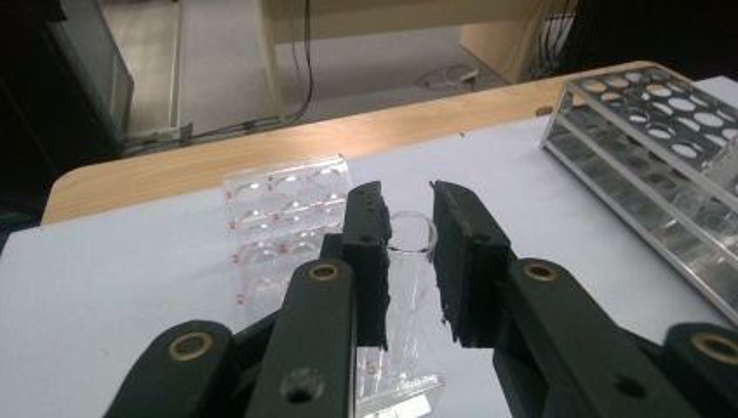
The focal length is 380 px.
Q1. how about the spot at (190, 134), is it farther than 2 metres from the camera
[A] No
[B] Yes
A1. A

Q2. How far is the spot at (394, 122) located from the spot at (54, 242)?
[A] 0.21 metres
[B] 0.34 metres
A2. B

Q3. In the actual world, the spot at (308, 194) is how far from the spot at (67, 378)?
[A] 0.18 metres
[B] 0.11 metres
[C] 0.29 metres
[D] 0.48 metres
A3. A

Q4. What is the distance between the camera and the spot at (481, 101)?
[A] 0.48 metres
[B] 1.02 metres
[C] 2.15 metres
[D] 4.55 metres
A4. A

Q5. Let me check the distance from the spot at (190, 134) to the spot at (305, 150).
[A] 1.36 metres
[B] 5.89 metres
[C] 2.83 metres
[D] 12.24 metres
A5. A

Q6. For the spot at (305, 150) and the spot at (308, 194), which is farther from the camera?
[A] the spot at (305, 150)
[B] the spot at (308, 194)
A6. A

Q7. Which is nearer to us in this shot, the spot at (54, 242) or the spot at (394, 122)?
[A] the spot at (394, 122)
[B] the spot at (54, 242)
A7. B

